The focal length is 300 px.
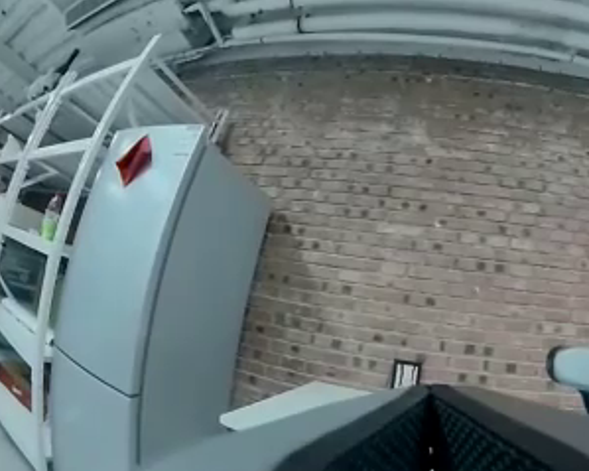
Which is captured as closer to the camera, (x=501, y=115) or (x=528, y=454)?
(x=528, y=454)

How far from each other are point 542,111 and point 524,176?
43.5 centimetres

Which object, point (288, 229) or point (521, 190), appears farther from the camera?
point (288, 229)

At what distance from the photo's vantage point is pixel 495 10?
103.4 cm

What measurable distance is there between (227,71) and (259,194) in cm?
125.0

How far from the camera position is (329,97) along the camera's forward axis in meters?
1.633

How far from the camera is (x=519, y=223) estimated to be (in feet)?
3.317

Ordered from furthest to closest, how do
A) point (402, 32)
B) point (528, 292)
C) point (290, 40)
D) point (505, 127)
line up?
point (290, 40), point (402, 32), point (505, 127), point (528, 292)

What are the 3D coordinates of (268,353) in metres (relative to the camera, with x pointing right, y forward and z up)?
(-0.134, 1.343, -0.521)

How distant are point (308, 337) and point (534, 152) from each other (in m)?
1.370

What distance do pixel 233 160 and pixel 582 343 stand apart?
1.962 metres

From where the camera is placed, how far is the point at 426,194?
123.4 centimetres

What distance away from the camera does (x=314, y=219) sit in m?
1.433

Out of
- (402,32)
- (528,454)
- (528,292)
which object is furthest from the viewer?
(402,32)

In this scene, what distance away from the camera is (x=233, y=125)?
186.0 centimetres

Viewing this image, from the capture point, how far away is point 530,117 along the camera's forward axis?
3.643 ft

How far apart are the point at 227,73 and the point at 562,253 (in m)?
2.326

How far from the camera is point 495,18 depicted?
1.064 meters

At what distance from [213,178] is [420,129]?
97.0cm

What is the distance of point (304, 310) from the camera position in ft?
4.348

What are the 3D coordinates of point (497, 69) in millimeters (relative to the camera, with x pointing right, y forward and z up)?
(1038, 1268, 969)

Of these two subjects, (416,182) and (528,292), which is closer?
(528,292)

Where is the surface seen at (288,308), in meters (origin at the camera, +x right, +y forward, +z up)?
(-0.035, 1.360, -0.323)
